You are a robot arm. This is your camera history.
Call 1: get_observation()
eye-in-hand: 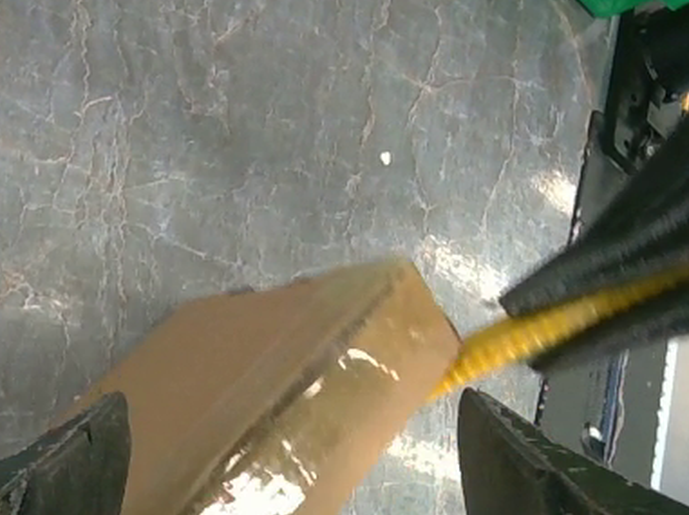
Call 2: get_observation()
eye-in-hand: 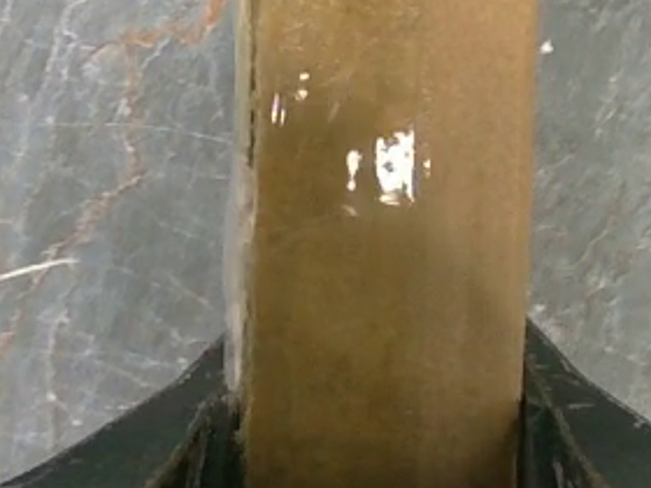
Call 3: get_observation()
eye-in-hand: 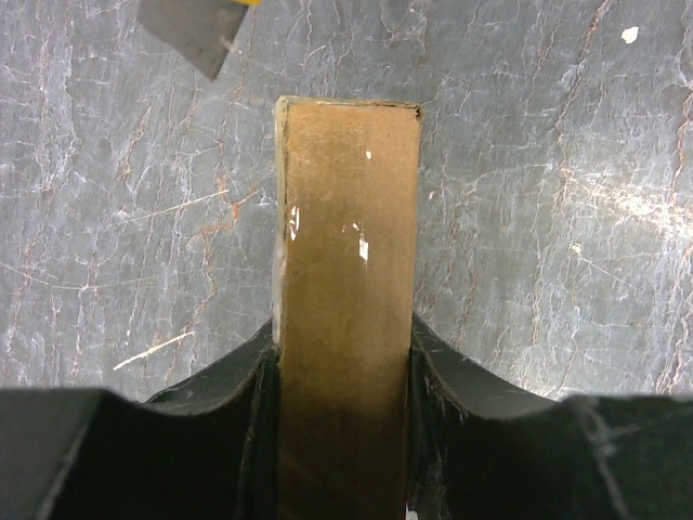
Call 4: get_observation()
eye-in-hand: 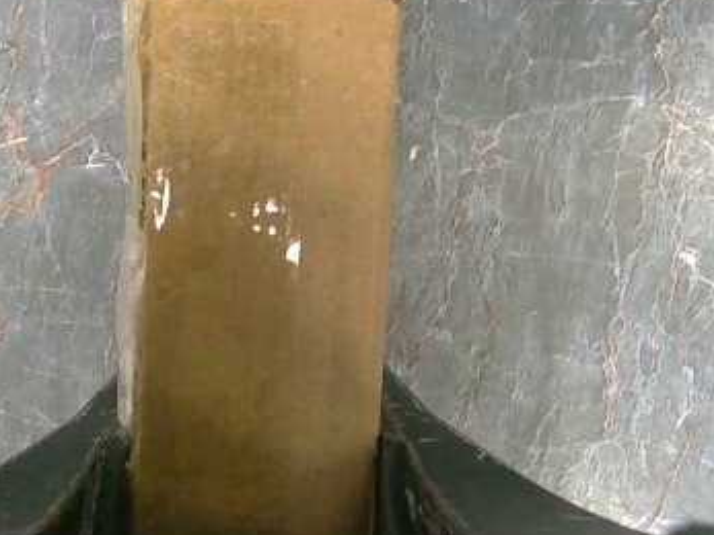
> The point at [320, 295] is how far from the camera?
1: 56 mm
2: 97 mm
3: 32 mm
2
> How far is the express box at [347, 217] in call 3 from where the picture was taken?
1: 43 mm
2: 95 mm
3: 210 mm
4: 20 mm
2
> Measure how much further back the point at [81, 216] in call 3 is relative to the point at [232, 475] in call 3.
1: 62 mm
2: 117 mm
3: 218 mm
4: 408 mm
3
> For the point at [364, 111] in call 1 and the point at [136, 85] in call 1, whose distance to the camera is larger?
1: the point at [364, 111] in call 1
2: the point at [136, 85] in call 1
1
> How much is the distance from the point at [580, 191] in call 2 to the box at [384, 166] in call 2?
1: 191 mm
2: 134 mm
2
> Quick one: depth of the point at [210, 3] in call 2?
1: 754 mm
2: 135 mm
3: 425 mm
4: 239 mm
4
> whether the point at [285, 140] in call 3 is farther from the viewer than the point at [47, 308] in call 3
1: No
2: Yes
1
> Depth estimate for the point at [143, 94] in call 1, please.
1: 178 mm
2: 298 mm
2
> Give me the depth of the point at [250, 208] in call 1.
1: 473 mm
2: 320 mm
2
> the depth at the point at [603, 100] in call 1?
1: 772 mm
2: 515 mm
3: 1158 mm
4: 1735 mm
2
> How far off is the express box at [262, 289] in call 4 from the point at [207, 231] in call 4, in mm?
10 mm
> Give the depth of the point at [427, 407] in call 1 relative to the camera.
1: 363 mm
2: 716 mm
1
